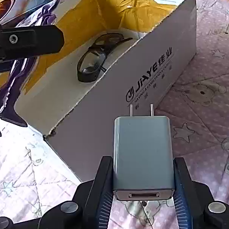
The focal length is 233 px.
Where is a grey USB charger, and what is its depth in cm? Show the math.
Location: (143, 149)
Edges: (113, 153), (172, 152)
Span in the image = sqrt((172 - 113)^2 + (153 - 152)^2) = 59 px
Real span ≈ 3.0 cm
Depth = focal length * real span / span in the image = 233 * 3.0 / 59 = 11.8 cm
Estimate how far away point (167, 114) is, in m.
0.329
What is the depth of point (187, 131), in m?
0.304
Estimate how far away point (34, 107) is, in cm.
38.2
